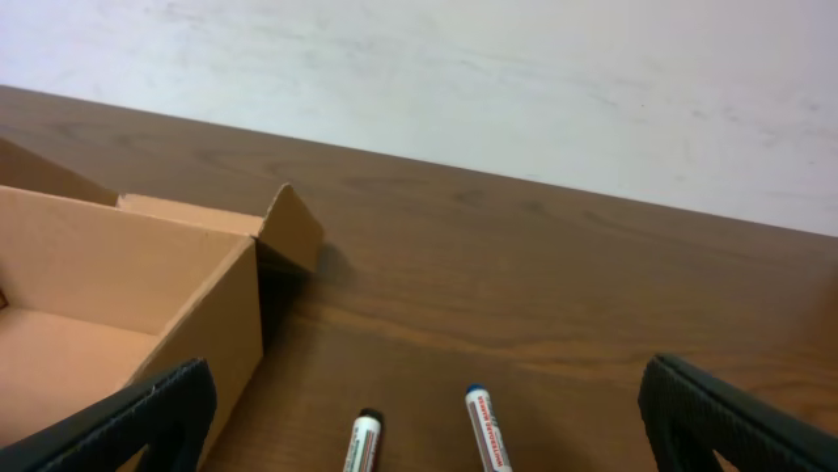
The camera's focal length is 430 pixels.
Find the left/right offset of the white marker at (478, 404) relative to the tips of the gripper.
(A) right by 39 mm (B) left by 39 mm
(A)
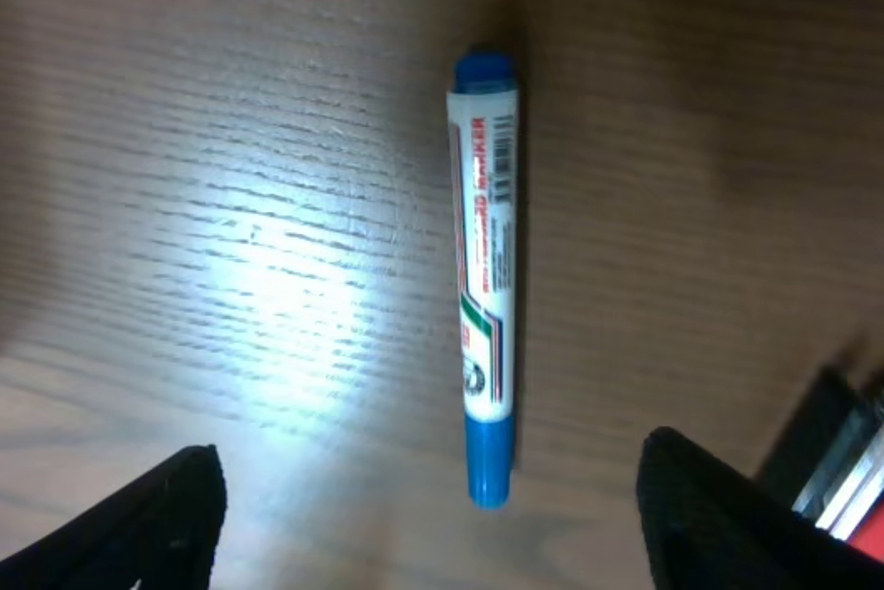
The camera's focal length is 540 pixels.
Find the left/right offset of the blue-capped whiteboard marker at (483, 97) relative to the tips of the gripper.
right by 15 mm
